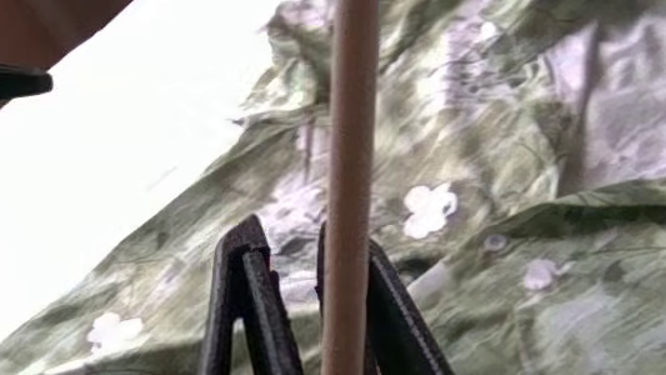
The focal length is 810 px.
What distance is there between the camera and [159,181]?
68.5 centimetres

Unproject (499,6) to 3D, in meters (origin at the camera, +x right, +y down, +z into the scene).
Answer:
(0.123, -0.136, 0.649)

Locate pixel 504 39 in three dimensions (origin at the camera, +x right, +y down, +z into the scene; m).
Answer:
(0.120, -0.105, 0.610)

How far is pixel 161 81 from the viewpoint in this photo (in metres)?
0.783

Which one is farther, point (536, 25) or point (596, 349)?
point (536, 25)

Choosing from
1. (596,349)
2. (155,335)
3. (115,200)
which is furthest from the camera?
(115,200)

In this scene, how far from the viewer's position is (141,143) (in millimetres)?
729

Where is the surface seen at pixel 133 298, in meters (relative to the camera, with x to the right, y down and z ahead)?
(-0.152, 0.083, 0.592)

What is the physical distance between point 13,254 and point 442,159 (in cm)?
39.3

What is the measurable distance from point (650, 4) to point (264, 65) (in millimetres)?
320

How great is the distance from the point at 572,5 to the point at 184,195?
313mm

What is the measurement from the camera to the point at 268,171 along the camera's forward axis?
627 millimetres

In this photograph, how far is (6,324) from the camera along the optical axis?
63.4 cm

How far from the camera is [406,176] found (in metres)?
0.581

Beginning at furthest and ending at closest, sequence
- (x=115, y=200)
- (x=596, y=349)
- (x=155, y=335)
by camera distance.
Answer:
1. (x=115, y=200)
2. (x=155, y=335)
3. (x=596, y=349)

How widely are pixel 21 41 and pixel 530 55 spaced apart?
1188mm

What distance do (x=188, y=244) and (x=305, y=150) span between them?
4.54 inches

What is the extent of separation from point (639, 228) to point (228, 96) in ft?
1.261

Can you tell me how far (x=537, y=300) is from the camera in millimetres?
466

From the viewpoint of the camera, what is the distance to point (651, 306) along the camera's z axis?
0.440 metres

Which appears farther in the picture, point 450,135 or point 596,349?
point 450,135

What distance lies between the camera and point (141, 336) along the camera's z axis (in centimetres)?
56.1
